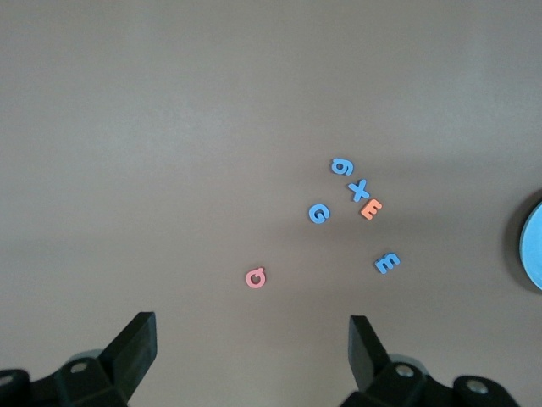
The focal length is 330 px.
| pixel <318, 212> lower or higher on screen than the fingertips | higher |
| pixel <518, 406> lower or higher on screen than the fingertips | lower |
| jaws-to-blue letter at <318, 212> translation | 85 millimeters right / 20 millimeters up / 386 millimeters forward |
